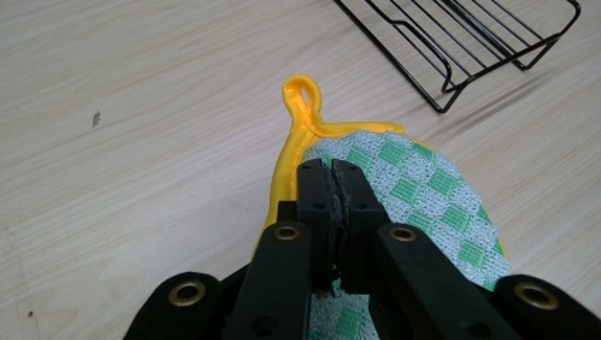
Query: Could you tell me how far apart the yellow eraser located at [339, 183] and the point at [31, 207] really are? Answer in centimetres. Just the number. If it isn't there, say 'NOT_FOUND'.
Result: NOT_FOUND
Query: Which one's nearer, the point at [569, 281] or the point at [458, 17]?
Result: point at [569, 281]
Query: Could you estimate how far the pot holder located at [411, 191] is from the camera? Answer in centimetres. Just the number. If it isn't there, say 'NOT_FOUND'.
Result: 13.3
